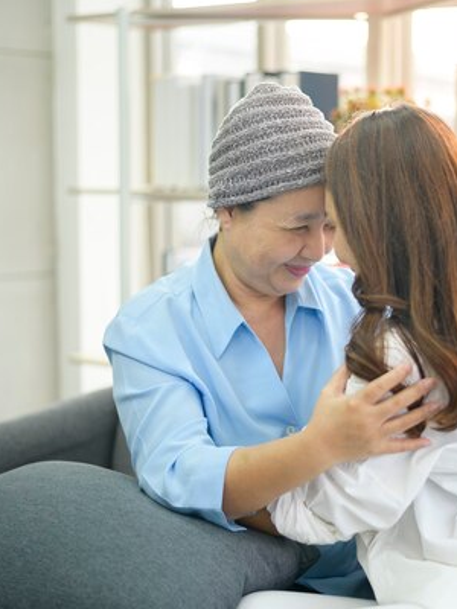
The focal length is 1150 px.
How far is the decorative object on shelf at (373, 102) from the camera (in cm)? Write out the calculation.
Opposite edges: (331, 120), (405, 91)
True size ≈ 20.0 cm
Size in pixels = √((405 − 331)² + (120 − 91)²) = 79 px
Depth = focal length × true size / size in pixels = 1150 × 20.0 / 79 = 291.1 cm
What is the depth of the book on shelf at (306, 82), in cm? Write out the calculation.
Opposite edges: (244, 76), (338, 104)
True size ≈ 25.4 cm
Size in pixels = √((338 − 244)² + (104 − 76)²) = 98 px
Depth = focal length × true size / size in pixels = 1150 × 25.4 / 98 = 298.1 cm
